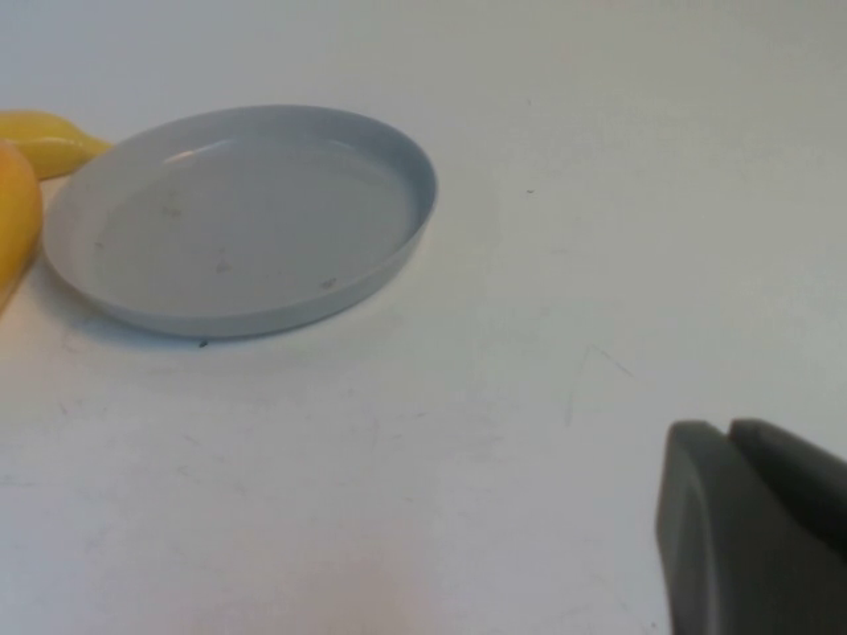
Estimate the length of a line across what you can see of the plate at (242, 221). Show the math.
Physical size ≈ 19.1 cm
Edge pixels: (45, 252), (436, 192)
Apparent size = √((436 − 45)² + (252 − 192)²) = 396 px
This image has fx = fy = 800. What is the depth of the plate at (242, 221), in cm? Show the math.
Distance = focal length × physical size / apparent size = 800 × 19.1 / 396 = 38.6 cm
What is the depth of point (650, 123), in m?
0.50
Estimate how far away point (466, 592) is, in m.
0.26
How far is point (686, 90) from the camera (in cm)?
53.4
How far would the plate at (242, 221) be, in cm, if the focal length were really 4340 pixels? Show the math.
Distance = focal length × physical size / apparent size = 4340 × 19.1 / 396 = 209.3 cm
